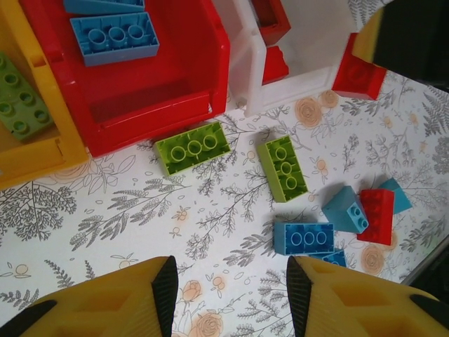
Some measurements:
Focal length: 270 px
At its longest, the blue lego at pixel [109, 38] measures roughly 6.2 cm.
Of the blue lego at pixel [109, 38] and the green brick at pixel [281, 166], the more remote from the camera is the green brick.
The breadth of the small olive-green four-stud plastic brick at pixel [183, 151] is about 3.1 cm.
The real width of the green brick at pixel [281, 166] is roughly 3.7 cm.
Physically, the green brick at pixel [281, 166] is about 6.2 cm in length.
When the long red lego at pixel [377, 201] and the small olive-green four-stud plastic brick at pixel [183, 151] are compared by distance to the camera, the closer is the small olive-green four-stud plastic brick.
Physically, the small olive-green four-stud plastic brick at pixel [183, 151] is about 6.2 cm in length.
